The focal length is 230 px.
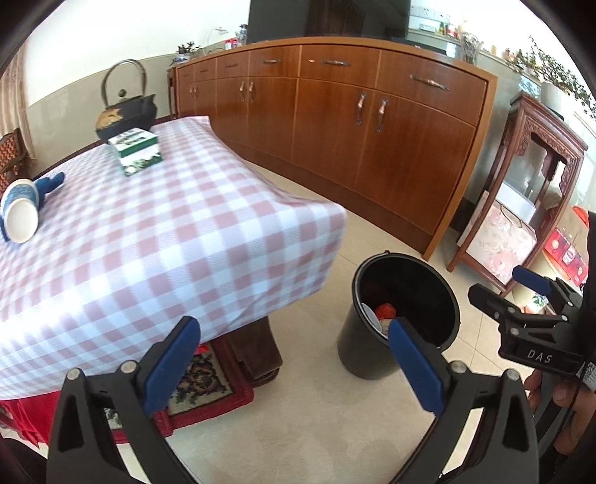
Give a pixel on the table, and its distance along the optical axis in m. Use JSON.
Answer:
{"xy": [186, 231], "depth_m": 0.143}

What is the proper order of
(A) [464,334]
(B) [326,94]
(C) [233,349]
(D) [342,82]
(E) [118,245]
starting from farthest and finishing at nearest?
1. (B) [326,94]
2. (D) [342,82]
3. (A) [464,334]
4. (C) [233,349]
5. (E) [118,245]

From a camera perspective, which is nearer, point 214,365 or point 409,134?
point 214,365

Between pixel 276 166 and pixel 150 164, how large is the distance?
104.7cm

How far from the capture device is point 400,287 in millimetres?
507

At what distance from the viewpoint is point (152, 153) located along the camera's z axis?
8.74 inches

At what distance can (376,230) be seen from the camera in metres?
0.924

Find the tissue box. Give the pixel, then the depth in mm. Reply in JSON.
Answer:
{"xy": [138, 151], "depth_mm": 205}

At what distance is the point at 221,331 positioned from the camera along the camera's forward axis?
0.211 metres

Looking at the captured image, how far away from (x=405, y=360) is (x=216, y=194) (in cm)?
17.6

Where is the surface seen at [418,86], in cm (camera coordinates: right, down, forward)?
(41.5, -54.9, 50.8)

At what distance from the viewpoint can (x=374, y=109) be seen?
0.667 metres

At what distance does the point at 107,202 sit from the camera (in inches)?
6.77

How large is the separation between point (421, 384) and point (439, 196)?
80.3 centimetres

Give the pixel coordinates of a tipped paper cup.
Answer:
(21, 212)

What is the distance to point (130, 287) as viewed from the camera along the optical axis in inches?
4.79

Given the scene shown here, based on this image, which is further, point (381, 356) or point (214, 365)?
point (214, 365)

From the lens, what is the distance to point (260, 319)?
0.327 metres

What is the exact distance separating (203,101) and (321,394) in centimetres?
189.0

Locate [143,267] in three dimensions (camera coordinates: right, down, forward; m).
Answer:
(-0.096, 0.009, 0.126)
